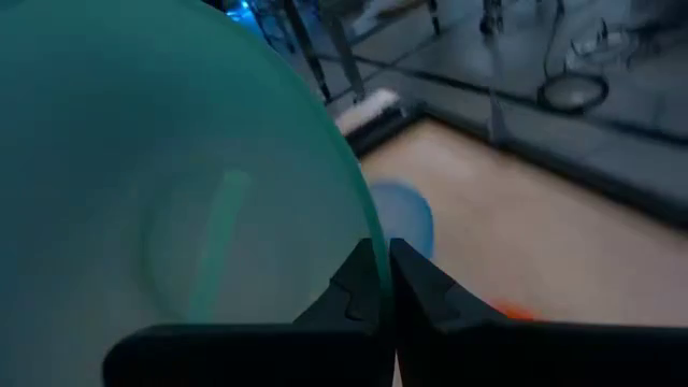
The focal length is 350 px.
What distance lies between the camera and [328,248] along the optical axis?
12.8cm

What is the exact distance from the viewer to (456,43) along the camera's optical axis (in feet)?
8.971

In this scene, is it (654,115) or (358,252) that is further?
(654,115)

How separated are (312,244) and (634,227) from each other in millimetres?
349

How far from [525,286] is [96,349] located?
33.2 centimetres

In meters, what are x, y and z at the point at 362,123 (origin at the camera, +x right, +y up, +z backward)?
(0.031, 0.135, -0.666)

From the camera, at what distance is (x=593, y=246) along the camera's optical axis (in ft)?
1.089

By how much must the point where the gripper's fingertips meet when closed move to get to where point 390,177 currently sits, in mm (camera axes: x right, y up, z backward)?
(56, 43, -423)

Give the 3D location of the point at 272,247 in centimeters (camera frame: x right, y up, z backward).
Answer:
(-3.0, -2.2, -14.4)

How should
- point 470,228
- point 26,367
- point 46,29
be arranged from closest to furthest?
point 46,29 < point 26,367 < point 470,228

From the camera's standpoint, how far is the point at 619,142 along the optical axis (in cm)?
135.9

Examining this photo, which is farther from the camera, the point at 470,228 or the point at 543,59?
the point at 543,59

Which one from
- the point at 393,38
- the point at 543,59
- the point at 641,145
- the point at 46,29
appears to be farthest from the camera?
the point at 393,38

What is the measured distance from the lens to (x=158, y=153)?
146 mm

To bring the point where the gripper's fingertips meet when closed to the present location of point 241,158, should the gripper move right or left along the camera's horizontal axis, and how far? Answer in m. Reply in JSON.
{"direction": "left", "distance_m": 0.052}

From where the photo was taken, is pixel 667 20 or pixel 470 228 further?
pixel 667 20

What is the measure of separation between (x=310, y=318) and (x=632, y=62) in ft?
7.294

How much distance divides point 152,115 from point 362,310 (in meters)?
0.119

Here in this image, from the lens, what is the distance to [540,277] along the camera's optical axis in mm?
331

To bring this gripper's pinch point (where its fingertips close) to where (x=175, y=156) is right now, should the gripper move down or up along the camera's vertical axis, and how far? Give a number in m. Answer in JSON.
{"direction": "up", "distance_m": 0.034}

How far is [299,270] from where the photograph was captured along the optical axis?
13.9 centimetres

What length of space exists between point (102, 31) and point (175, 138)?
42 millimetres

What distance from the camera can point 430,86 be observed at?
7.765 ft

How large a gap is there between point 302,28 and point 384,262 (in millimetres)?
2762

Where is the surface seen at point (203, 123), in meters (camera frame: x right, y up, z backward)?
(-0.055, 0.027, -0.134)

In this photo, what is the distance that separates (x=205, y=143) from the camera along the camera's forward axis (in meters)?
0.140

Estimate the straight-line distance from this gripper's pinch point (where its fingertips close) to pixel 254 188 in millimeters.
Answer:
61
